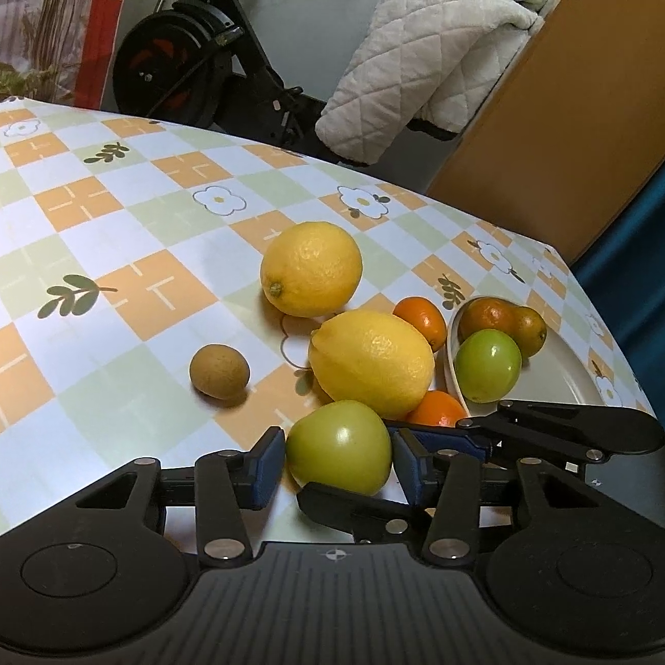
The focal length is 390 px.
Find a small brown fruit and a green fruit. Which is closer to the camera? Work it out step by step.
Small brown fruit: pixel (219, 371), depth ≈ 17.0 cm
Green fruit: pixel (341, 450), depth ≈ 14.4 cm
Compare the depths: 14.4 < 17.0
Answer: green fruit
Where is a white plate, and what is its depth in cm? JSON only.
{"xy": [566, 374], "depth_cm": 31.8}
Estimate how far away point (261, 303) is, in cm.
23.4
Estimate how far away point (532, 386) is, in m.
0.297
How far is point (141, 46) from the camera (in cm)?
78.4
